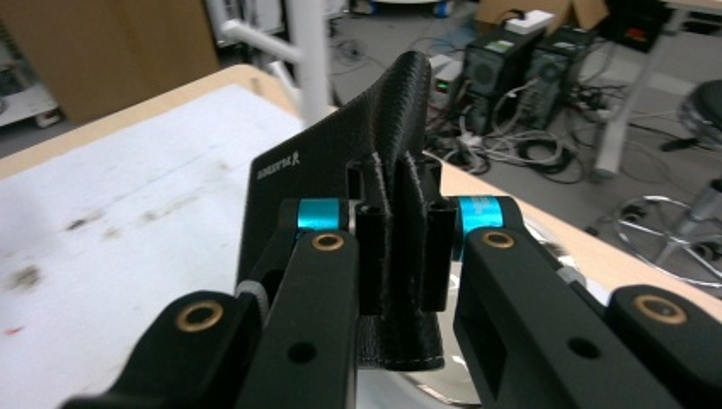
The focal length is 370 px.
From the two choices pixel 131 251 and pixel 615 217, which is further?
pixel 615 217

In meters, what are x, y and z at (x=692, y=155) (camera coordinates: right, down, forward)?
(1.354, -0.196, 1.500)

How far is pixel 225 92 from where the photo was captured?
57.5cm

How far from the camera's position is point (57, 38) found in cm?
151.7

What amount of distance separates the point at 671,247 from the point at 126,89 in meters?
2.241

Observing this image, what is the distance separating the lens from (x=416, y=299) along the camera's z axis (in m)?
0.096

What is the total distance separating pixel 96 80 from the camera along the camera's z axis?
5.516 ft

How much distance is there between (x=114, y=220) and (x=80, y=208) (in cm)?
4.9

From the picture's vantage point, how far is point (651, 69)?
135.0 centimetres

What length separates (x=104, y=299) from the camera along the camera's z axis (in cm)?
31.7

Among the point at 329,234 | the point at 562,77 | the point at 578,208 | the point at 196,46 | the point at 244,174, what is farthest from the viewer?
the point at 196,46

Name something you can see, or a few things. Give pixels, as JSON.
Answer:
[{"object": "wallet", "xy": [341, 171]}]

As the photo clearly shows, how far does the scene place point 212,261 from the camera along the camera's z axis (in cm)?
34.4

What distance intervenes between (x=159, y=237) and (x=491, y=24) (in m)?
2.479

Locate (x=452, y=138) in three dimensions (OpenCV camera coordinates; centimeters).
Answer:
(39.1, -27.8, 158.3)

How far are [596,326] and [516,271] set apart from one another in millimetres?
15

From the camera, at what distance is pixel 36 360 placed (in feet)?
0.921

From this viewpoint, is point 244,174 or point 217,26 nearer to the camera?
point 244,174
